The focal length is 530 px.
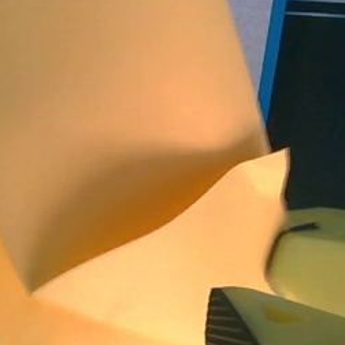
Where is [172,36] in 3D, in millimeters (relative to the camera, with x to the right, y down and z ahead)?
(0, -37, 145)

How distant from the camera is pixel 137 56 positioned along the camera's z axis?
0.138m

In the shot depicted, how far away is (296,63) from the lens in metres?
0.717

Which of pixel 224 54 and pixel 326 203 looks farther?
pixel 326 203

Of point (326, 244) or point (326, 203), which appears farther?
point (326, 203)

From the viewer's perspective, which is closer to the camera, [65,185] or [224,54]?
[65,185]

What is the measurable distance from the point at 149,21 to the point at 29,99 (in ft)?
0.135

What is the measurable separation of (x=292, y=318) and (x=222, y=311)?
1.4 centimetres

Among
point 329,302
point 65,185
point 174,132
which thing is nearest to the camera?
point 65,185

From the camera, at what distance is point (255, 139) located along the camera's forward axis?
0.557 ft

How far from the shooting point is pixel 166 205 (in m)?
0.148

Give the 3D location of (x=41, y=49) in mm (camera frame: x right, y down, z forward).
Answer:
(-31, -29, 120)

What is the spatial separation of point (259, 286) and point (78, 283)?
6.8 centimetres

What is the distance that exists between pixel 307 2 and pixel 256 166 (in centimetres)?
60.2

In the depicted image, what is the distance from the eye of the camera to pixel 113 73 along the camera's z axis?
13.4cm

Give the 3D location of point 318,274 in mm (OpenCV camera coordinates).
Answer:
(43, 30, 174)

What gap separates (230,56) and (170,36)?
0.081 feet

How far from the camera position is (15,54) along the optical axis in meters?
0.116

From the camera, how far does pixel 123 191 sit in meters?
0.139

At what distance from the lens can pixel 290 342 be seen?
7.5cm

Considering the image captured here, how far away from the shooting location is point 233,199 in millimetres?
157

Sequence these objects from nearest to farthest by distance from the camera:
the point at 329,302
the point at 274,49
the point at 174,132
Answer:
the point at 174,132, the point at 329,302, the point at 274,49

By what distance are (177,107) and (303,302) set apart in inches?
2.85
